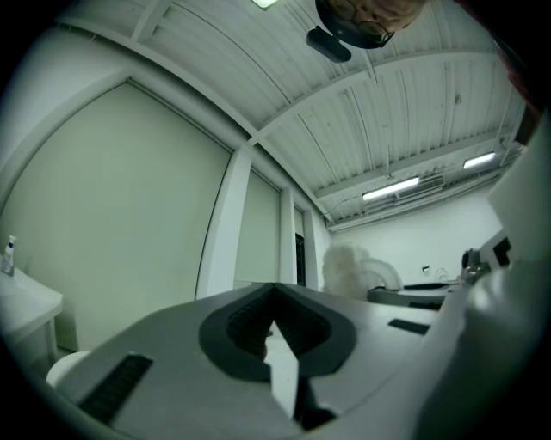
Measured from the camera, pixel [286, 240] is 179 centimeters away.
Depth comparison of pixel [160, 275] and pixel [312, 265]: the farther is pixel [312, 265].
The z-distance from the camera to pixel [284, 233] is 185 centimeters.
The camera's distance to pixel [285, 260] comes out to 169 centimeters.
Pixel [391, 200] is at a depth of 275 centimeters.
In camera coordinates, pixel [291, 240] has a depth of 176 centimeters.
Measured point to point, pixel [284, 233] and pixel [291, 240] are 15 centimeters apart.
